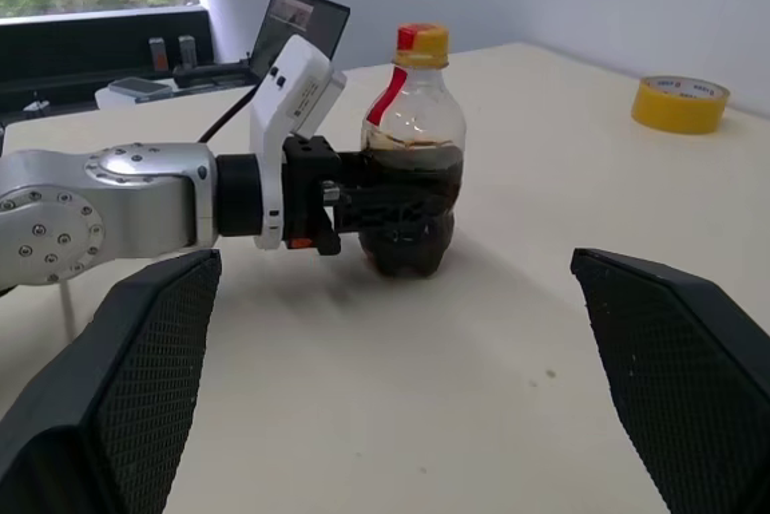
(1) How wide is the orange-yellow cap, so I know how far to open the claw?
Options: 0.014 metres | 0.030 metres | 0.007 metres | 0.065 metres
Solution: 0.030 metres
